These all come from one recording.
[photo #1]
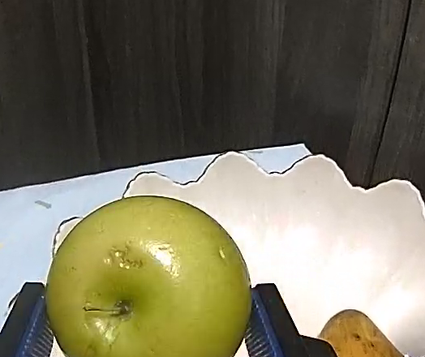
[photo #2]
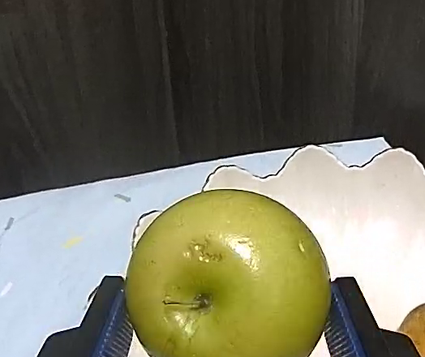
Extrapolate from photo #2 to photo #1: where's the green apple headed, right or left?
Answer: left
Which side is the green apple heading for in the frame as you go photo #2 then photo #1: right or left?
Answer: left
